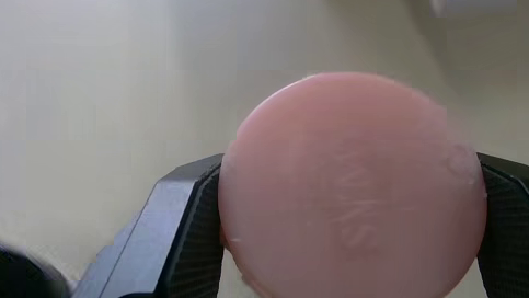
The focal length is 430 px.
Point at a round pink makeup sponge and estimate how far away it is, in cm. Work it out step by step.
Location: (354, 196)
Edges: (219, 203), (485, 203)
Size in the image = 485 - 219 = 266 px
Physical size ≈ 5.3 cm
Depth = focal length * physical size / size in the image = 430 * 5.3 / 266 = 8.6 cm
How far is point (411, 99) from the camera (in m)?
0.09
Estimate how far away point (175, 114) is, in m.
0.15
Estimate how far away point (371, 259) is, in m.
0.08
